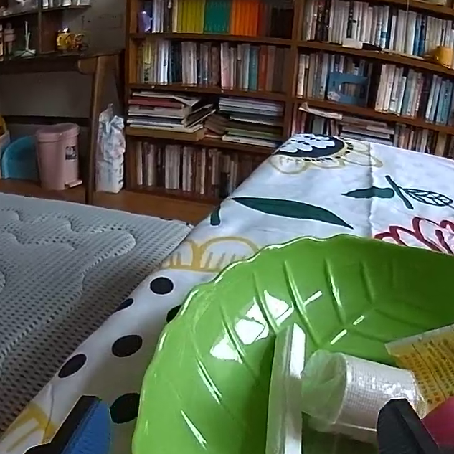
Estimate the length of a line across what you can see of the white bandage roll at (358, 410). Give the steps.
Actual span ≈ 3.4 cm
Edge pixels: (352, 438), (369, 361)
Span in pixels = √((369 − 352)² + (438 − 361)²) = 79 px
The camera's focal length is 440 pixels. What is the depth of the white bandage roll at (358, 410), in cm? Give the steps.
Distance = focal length × actual span ÷ span in pixels = 440 × 3.4 ÷ 79 = 18.9 cm
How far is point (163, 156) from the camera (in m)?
2.105
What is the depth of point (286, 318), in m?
0.257
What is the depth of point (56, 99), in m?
2.245
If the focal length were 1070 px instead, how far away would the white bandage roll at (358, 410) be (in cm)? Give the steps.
Distance = focal length × actual span ÷ span in pixels = 1070 × 3.4 ÷ 79 = 46.1 cm
